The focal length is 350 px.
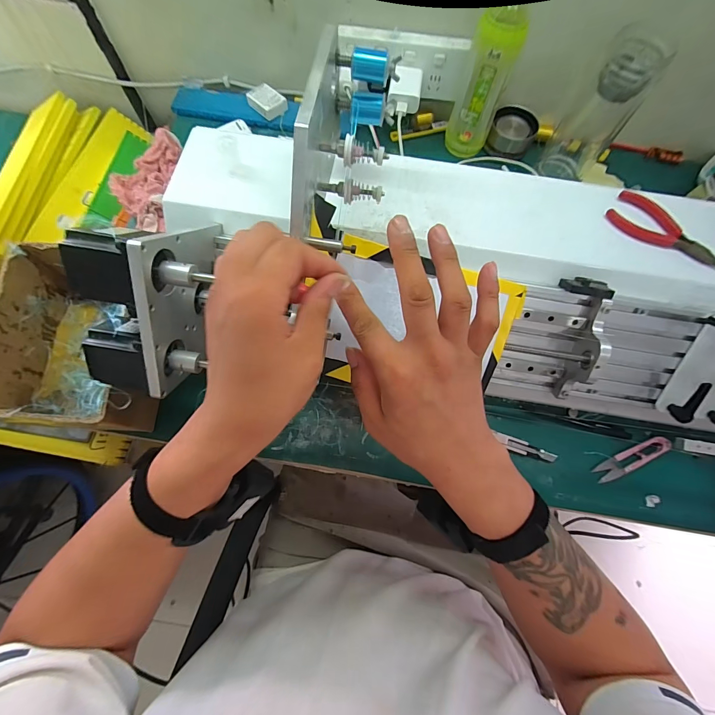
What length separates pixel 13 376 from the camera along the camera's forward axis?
15.97 inches

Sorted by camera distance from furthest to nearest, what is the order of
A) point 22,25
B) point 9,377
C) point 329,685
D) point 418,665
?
point 22,25 > point 9,377 > point 418,665 > point 329,685

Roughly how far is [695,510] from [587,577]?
23.9 centimetres

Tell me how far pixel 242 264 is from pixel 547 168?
0.57 meters

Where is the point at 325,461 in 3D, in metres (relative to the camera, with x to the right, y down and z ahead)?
(-0.037, 0.121, 0.409)

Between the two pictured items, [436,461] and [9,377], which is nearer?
[436,461]

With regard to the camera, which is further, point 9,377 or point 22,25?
point 22,25

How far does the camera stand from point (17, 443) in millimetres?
504

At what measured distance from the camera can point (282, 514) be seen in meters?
0.52

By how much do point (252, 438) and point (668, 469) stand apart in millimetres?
480

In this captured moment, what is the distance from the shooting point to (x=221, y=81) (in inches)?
24.12

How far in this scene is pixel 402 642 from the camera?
0.29m

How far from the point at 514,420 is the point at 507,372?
0.08 metres

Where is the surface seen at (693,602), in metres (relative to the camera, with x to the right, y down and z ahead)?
(1.034, 0.756, 1.078)

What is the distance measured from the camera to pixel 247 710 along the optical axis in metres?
0.22

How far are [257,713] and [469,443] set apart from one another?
0.22m

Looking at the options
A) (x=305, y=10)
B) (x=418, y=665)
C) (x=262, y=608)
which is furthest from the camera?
(x=305, y=10)

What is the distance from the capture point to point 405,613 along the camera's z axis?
0.34 metres

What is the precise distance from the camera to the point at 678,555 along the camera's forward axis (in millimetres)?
1082

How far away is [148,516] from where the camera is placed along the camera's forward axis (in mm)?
251

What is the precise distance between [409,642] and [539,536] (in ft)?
0.46

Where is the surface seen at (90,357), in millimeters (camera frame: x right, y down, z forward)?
(-238, 0, 313)
